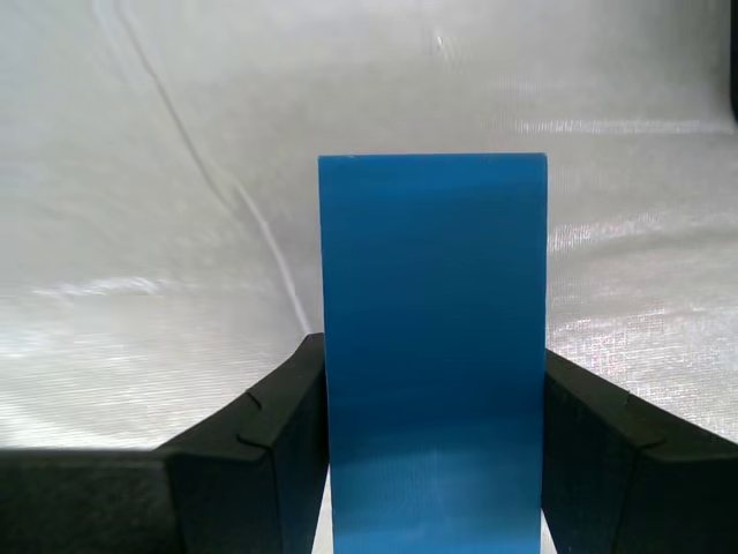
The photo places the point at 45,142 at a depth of 14.0 cm.
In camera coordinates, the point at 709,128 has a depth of 15.4 cm.
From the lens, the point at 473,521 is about 8.3 cm away.
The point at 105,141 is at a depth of 14.1 cm.
